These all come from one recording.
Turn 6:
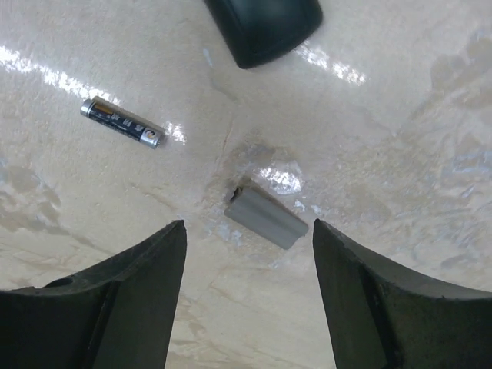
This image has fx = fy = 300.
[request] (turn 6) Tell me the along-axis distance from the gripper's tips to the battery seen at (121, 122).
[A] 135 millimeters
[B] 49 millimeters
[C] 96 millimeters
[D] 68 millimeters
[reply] [B]
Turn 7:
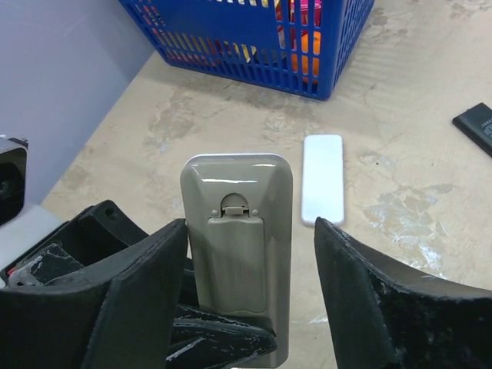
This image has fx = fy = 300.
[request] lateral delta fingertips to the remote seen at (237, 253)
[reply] 5 millimeters left.
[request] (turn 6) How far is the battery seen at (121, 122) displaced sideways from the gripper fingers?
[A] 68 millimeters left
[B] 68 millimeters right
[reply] [A]
